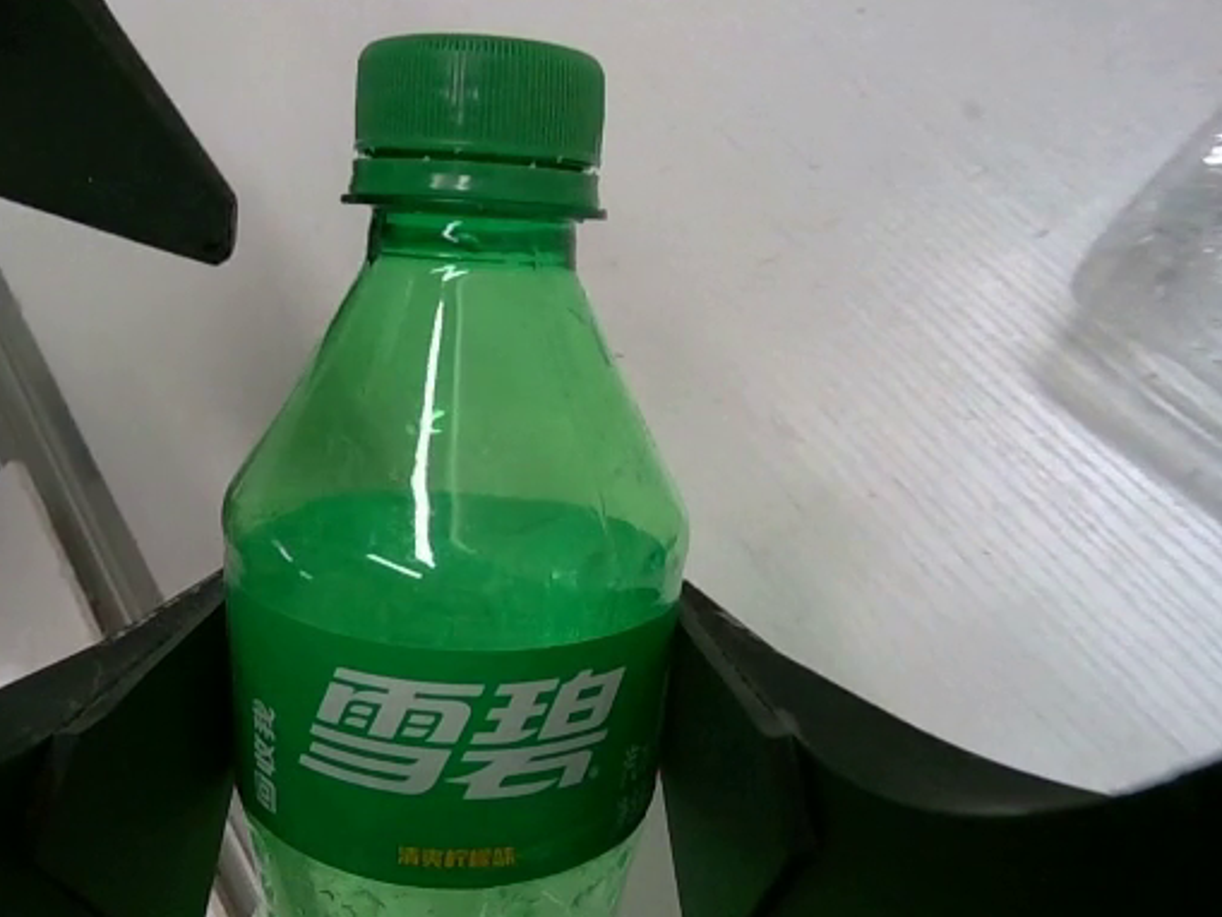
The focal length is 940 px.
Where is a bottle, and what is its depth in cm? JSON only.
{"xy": [457, 519], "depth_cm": 10.7}
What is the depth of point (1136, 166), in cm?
24.1
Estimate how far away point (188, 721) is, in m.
0.116
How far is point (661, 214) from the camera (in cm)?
29.6
